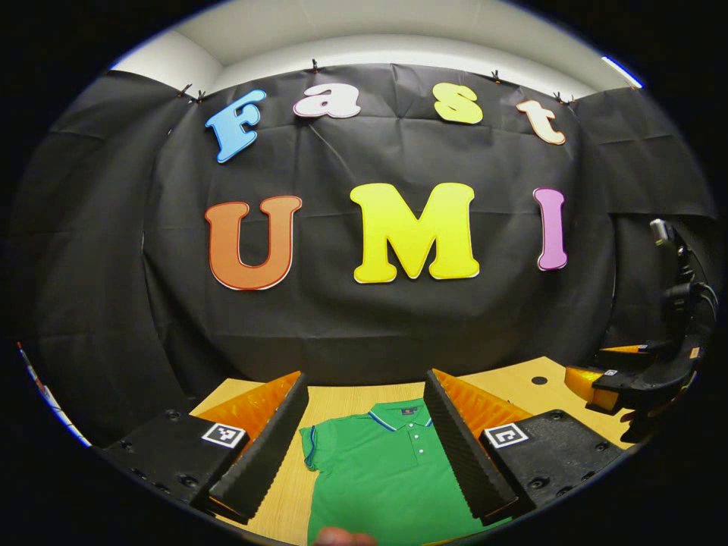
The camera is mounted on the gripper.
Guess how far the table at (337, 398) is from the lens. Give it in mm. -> Somewhere near 548 mm.
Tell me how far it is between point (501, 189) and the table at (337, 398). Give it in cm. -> roughly 81.4 cm
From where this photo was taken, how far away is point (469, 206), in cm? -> Its depth is about 60.6 cm.
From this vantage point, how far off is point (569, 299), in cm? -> About 60.8 cm.
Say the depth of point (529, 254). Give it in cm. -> That's 57.9 cm.
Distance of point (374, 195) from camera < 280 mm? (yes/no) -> no
